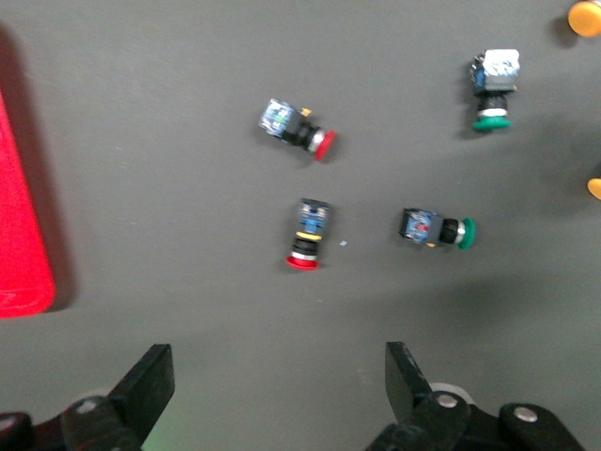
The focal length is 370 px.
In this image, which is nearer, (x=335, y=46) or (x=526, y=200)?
(x=335, y=46)

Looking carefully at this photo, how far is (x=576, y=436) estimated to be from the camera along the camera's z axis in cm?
51.2

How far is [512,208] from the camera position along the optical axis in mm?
439

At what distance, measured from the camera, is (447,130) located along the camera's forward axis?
41.7 centimetres

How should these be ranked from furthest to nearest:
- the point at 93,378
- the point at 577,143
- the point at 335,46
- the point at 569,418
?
the point at 569,418
the point at 93,378
the point at 577,143
the point at 335,46

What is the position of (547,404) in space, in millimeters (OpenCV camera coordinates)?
(338, 242, 499)

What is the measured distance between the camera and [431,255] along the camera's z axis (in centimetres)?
44.9

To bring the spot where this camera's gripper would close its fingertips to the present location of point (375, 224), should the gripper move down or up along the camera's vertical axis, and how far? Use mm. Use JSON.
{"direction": "up", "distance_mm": 69}

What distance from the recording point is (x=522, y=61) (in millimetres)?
402

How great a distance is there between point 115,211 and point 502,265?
18.82 inches

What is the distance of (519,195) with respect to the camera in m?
0.44

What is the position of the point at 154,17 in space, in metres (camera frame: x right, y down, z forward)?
(-0.158, -0.225, 0.382)

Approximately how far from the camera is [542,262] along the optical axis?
1.493 ft

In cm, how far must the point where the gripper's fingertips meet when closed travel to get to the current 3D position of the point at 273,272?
28.6

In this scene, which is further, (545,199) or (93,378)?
(93,378)

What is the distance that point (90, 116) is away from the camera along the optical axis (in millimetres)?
402

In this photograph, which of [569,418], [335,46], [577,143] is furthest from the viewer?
[569,418]

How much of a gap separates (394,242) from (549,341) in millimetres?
256

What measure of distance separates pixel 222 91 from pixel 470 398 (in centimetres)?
50.7

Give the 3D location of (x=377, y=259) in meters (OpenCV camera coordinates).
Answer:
(0.092, 0.037, 0.449)

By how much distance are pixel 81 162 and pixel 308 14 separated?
30.2 cm

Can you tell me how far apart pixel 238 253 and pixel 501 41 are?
15.06 inches

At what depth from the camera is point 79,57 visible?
389 millimetres

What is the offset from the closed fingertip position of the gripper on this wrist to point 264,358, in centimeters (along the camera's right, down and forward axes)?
(-4.1, 10.6, 30.9)

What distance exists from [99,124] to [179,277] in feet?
0.65

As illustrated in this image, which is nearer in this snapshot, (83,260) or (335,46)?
(335,46)

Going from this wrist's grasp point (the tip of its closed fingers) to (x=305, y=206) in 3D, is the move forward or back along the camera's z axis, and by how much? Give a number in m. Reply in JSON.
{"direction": "forward", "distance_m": 0.238}
